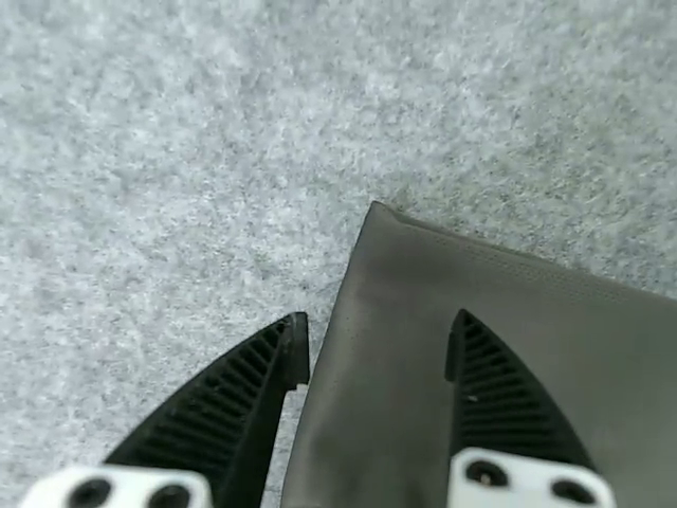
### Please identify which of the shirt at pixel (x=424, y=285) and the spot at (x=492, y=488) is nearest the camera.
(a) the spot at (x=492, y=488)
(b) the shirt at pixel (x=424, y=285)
(a) the spot at (x=492, y=488)

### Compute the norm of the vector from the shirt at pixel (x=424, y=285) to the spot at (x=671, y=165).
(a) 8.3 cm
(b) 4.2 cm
(a) 8.3 cm

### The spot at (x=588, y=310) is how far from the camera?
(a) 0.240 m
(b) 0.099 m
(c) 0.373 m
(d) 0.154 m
(d) 0.154 m

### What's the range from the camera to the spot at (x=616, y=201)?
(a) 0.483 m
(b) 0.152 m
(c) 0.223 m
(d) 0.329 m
(b) 0.152 m

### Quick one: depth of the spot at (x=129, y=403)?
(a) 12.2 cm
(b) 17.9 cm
(b) 17.9 cm

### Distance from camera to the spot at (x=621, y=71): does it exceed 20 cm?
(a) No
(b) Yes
(a) No

